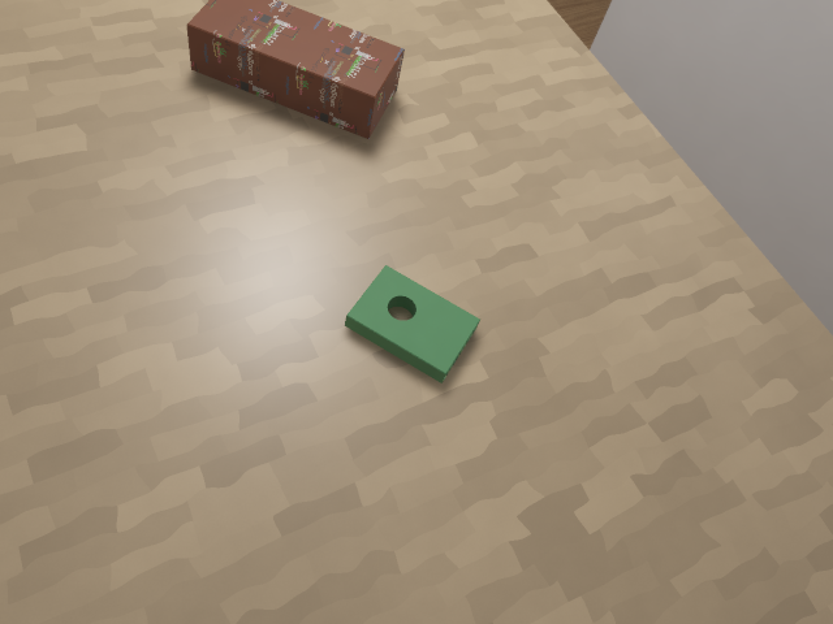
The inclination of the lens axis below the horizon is 57 deg.
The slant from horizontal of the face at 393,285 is 0 deg.
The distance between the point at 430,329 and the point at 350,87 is 0.177 m.
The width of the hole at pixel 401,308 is 0.017 m.
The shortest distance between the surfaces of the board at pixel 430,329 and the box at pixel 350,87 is 0.116 m.
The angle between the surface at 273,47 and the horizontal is 0 deg.
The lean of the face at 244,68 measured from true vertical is 0 deg.
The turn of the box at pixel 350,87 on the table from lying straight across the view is 20 deg.
